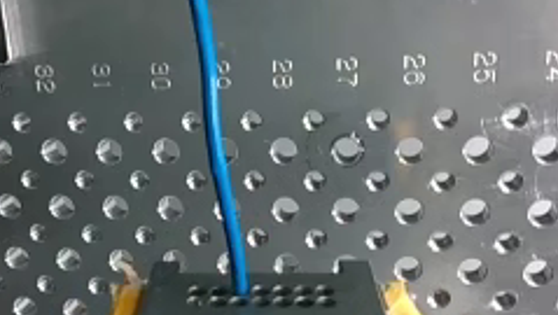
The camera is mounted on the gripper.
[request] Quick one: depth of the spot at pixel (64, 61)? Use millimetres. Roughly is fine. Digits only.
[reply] 232
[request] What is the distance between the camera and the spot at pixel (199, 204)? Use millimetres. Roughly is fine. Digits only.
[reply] 237
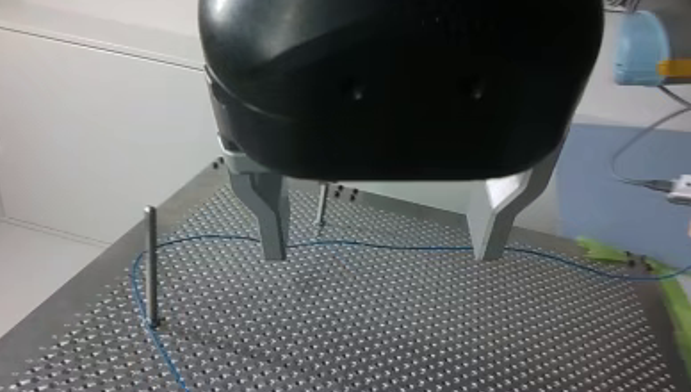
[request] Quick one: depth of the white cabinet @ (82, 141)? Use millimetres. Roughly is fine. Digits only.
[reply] 1692
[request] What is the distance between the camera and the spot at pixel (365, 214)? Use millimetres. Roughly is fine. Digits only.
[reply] 951
